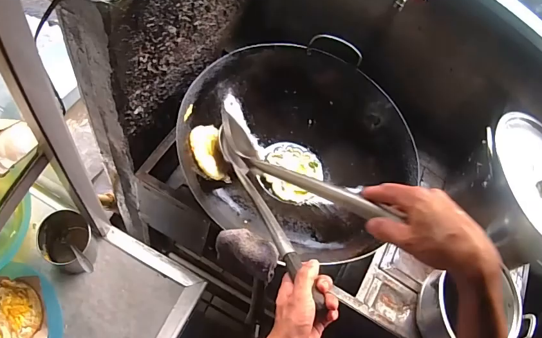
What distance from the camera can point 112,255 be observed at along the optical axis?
2.077 feet

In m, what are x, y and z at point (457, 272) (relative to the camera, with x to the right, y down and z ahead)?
(0.165, 0.083, 0.312)

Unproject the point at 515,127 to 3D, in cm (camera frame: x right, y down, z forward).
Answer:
(53.8, -11.7, 75.2)

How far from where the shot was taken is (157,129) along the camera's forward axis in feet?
2.556

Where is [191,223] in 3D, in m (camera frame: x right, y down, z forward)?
(-0.161, 0.109, 0.786)

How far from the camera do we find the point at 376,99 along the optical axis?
2.765 ft

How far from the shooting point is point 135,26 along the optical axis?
1.722 feet

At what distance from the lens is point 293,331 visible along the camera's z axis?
420mm

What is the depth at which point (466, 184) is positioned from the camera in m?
0.802

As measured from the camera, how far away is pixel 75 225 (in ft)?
2.008

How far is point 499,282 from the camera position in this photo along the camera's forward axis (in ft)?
0.990

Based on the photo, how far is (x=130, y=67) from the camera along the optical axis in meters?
0.577
